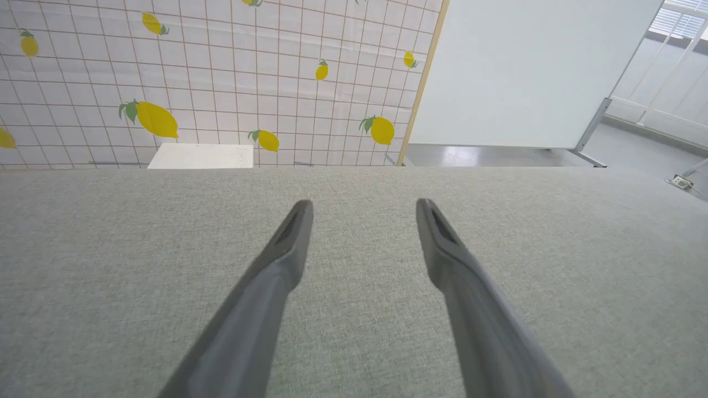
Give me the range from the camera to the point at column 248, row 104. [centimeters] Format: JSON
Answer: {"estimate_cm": 69}
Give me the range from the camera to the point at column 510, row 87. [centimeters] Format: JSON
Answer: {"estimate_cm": 110}
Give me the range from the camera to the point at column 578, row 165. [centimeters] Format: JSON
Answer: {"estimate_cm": 148}
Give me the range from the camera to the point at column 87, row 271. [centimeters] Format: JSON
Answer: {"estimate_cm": 15}
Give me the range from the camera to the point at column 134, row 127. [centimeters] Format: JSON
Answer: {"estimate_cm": 64}
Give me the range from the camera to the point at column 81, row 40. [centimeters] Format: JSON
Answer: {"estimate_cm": 52}
